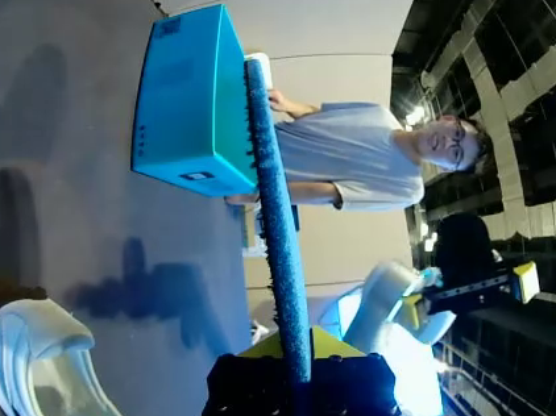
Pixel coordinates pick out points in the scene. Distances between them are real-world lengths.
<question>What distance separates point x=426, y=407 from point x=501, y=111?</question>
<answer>416.7 cm</answer>
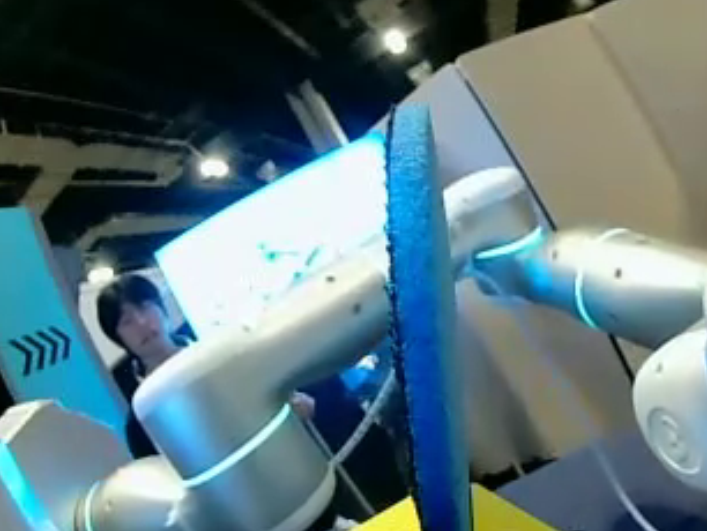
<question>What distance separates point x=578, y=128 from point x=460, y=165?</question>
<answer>50.3 cm</answer>
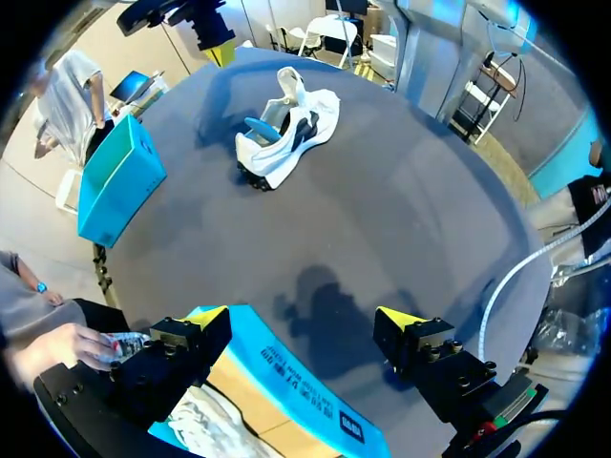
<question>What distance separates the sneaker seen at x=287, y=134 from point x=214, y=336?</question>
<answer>31.6 cm</answer>
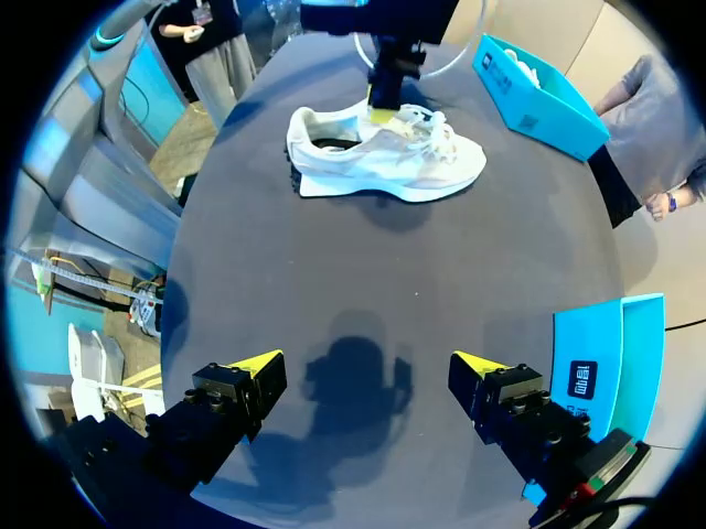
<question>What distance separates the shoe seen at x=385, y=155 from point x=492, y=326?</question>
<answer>26.1 cm</answer>
